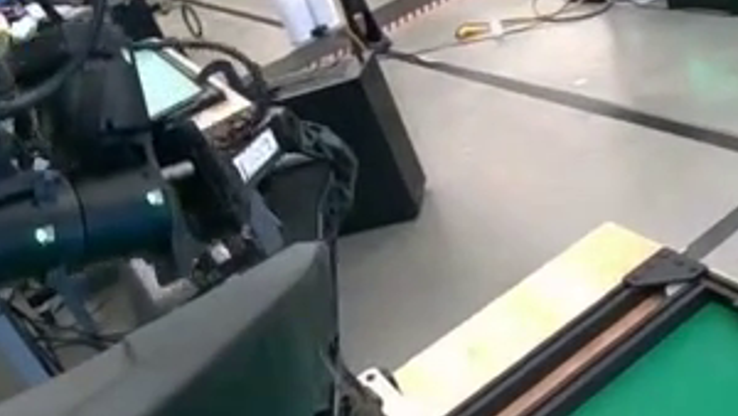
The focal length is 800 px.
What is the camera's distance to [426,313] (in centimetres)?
235.4

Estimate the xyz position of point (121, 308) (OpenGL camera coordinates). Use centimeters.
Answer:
(-77.5, -31.4, -272.5)

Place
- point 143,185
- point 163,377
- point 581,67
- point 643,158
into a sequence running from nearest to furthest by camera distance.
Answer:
1. point 163,377
2. point 143,185
3. point 643,158
4. point 581,67

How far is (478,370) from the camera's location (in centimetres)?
79.4

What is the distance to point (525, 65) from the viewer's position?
3.615 meters

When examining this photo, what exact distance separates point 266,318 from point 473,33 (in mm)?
4283

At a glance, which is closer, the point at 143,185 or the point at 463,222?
the point at 143,185

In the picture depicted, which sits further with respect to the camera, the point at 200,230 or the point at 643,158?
the point at 643,158

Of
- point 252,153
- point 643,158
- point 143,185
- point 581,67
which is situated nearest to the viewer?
point 143,185

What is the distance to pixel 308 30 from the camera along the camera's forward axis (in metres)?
4.811

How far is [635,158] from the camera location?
8.510 feet

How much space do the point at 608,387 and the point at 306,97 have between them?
2049 mm

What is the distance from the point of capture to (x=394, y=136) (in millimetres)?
2780

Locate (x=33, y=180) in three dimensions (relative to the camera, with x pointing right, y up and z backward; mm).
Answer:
(-164, 15, -424)

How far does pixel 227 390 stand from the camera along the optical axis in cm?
7.6

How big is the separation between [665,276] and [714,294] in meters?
0.053

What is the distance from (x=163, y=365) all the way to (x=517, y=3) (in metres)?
4.479

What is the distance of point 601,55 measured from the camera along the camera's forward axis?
3.377m

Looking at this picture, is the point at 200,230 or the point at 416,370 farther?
the point at 416,370

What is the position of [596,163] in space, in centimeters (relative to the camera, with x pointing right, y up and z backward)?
(78.2, 15.2, -266.4)

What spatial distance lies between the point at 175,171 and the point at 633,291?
0.474 m

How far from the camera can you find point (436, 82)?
3852 millimetres

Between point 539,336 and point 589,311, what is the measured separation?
2.19 inches
